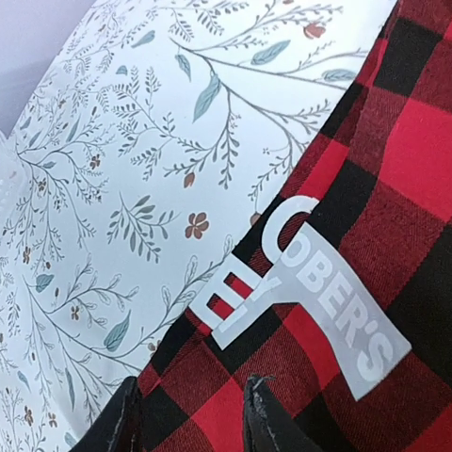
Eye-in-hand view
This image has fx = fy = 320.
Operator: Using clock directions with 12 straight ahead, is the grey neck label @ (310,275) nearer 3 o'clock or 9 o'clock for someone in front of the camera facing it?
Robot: 9 o'clock
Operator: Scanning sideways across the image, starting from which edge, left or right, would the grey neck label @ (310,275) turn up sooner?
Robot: Right
